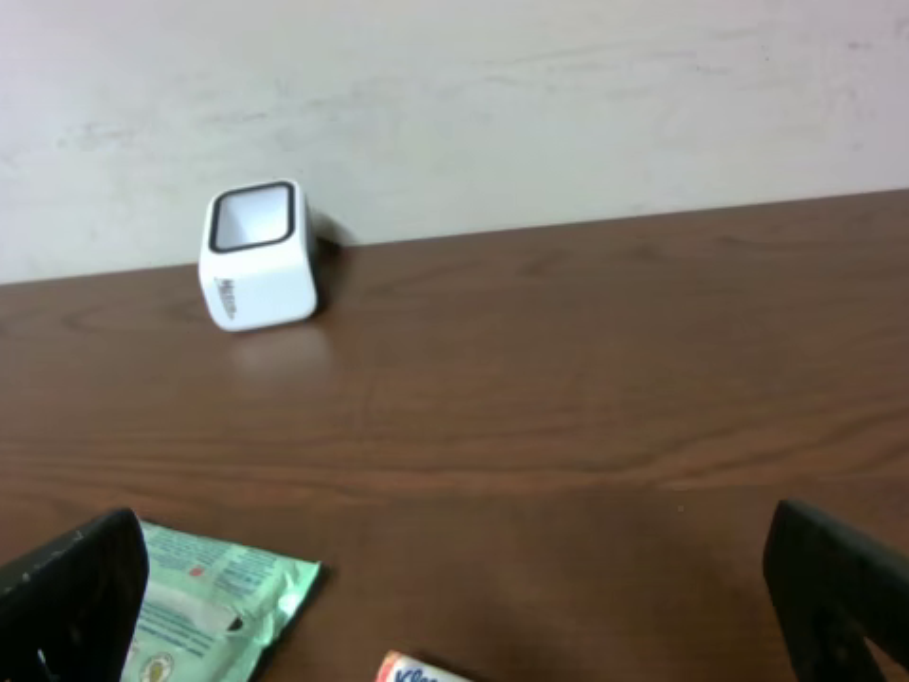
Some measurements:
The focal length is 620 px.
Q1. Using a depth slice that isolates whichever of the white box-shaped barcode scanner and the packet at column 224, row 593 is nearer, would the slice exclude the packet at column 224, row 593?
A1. no

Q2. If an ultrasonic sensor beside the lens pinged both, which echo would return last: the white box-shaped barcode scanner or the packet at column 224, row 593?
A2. the white box-shaped barcode scanner

